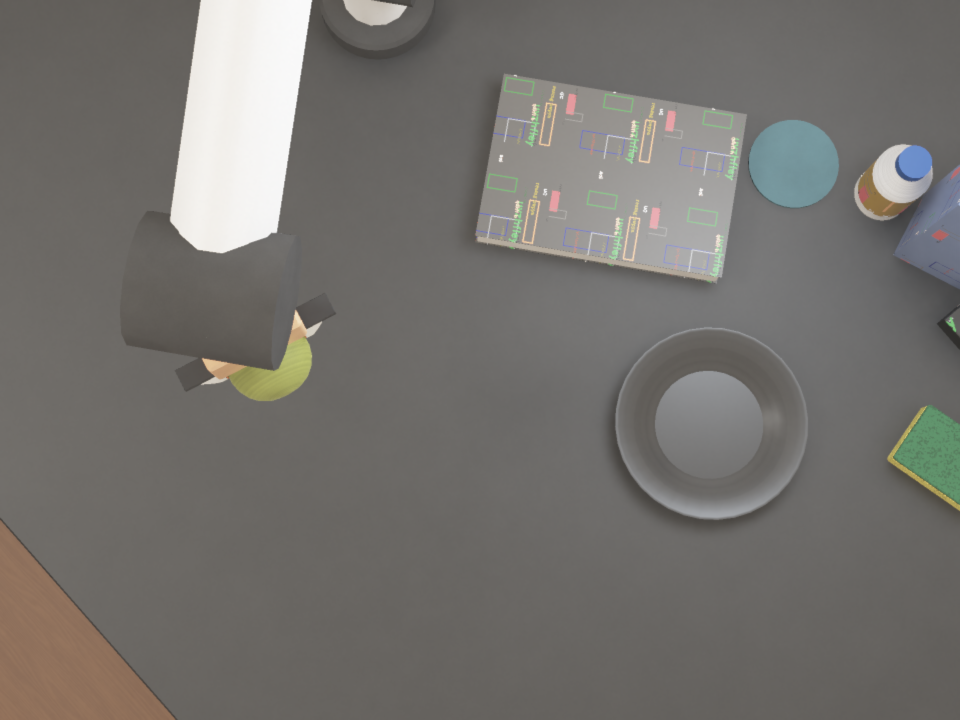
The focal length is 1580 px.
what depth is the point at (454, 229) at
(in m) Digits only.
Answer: 1.52
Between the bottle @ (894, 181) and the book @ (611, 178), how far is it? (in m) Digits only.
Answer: 0.26
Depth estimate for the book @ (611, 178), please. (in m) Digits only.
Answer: 1.50
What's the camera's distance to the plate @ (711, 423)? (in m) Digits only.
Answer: 1.50
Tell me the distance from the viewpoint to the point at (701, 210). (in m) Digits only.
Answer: 1.50
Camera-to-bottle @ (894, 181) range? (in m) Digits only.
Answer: 1.43
